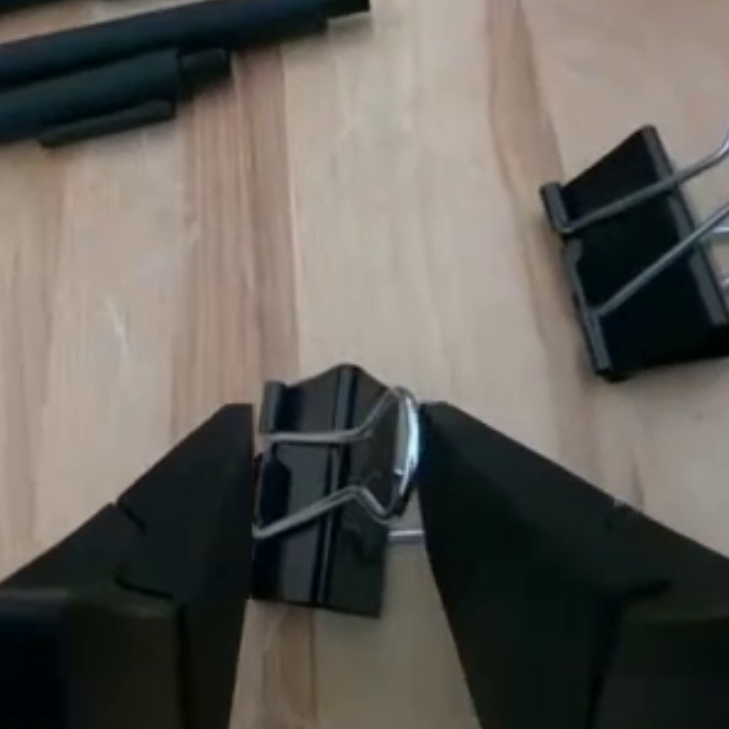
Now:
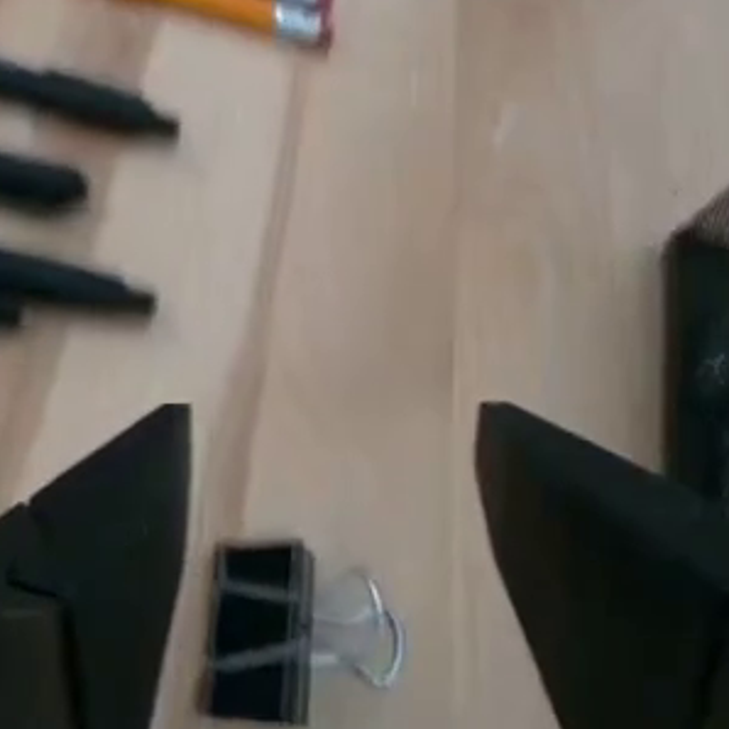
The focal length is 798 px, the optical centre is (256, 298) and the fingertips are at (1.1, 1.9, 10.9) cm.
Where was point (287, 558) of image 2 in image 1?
[642, 149]
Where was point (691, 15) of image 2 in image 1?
out of view
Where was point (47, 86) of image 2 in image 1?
out of view
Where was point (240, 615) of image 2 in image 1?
[608, 248]
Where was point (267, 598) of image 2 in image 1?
[628, 205]
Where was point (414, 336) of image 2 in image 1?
out of view
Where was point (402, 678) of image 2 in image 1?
out of view
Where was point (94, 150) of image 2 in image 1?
out of view
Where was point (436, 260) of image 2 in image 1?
out of view
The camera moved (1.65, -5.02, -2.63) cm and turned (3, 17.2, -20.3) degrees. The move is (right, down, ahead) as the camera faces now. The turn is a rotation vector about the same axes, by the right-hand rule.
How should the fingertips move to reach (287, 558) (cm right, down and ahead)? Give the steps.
Match in image 1: (642, 149)
Lens distortion: small
Without the rotation = (642, 149) rotated by (-3, -17.2, 20.3) degrees = (397, 292)
Parallax in y = 292 − 558 = -266 px
Pixels from centre = 292 − 298 = -6 px
Depth = (focal length × move down − pixels from centre × move ahead) / parallax = (798 × (-5.02) − (-6) × (-2.63)) / (-266) = (-4005.96 − 15.78) / (-266) = -4021.74 / (-266) = 15.1 cm
Right of the camera = (x − centre x) × depth / focal length = (287 − 256) × 15.1 / 798 = 0.6 cm
Down from the camera = (y − centre y) × depth / focal length = (558 − 298) × 15.1 / 798 = 4.9 cm
Offset = (right, down, depth) − fingertips = (0.6, 4.9, 15.1) − (1.1, 1.9, 10.9) = (-0.5, 3.0, 4.2) cm
Would closing now pinch that exact spot? no
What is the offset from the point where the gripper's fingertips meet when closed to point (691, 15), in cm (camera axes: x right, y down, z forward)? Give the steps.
Match in image 1: out of view, so can't triangulate
Estimated depth ≈ 28.0 cm
Right of the camera ≈ 15.4 cm
Down from the camera ≈ -10.0 cm
Offset = (right, down, depth) − fingertips = (15.4, -10.0, 28.0) − (1.1, 1.9, 10.9) = (14.3, -11.9, 17.1) cm
Would closing now pinch that exact spot? no
